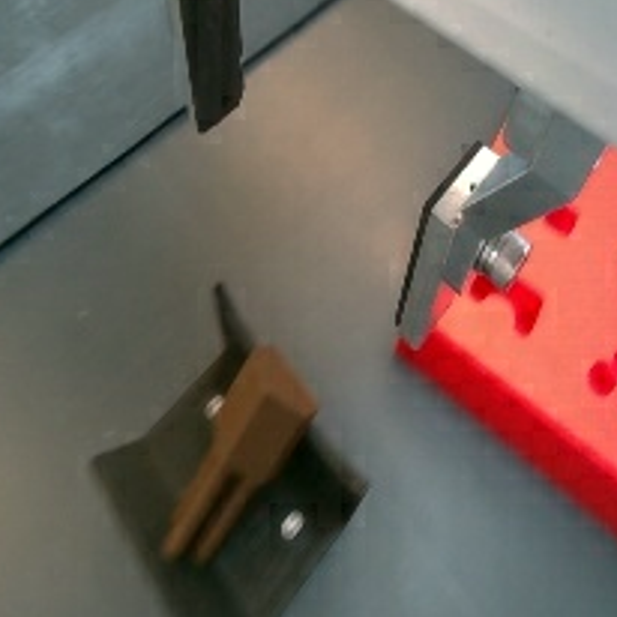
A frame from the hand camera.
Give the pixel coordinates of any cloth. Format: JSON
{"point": null}
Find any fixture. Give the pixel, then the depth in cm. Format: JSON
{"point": [247, 549], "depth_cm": 28}
